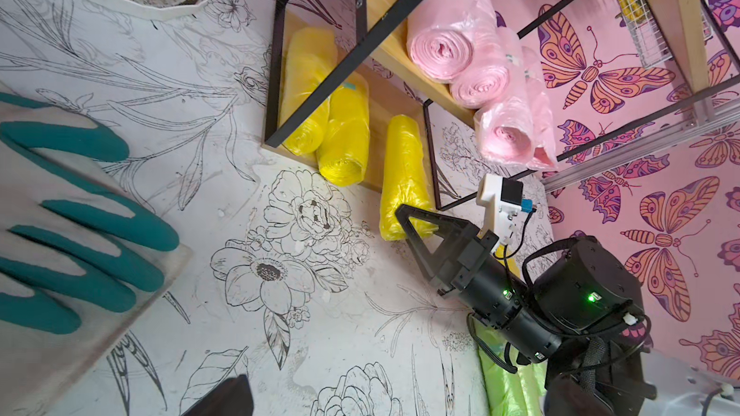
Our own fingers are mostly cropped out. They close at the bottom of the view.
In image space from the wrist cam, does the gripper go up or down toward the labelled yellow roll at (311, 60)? Go up to aim at the labelled yellow roll at (311, 60).
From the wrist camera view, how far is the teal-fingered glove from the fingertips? 23.3 centimeters from the fingertips.
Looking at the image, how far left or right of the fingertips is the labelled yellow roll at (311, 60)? 9.8 centimeters to the left.
